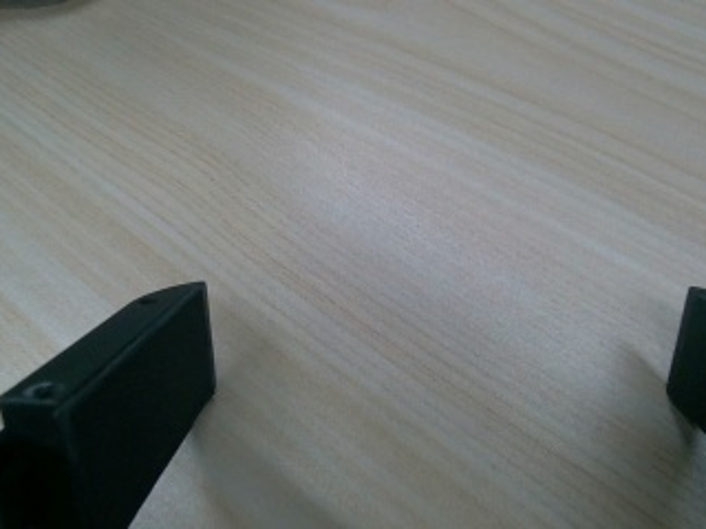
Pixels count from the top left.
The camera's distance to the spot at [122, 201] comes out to 121 millimetres.
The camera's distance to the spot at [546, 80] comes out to 132 millimetres.
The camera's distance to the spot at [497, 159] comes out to 120 millimetres.
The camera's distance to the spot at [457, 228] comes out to 111 millimetres.
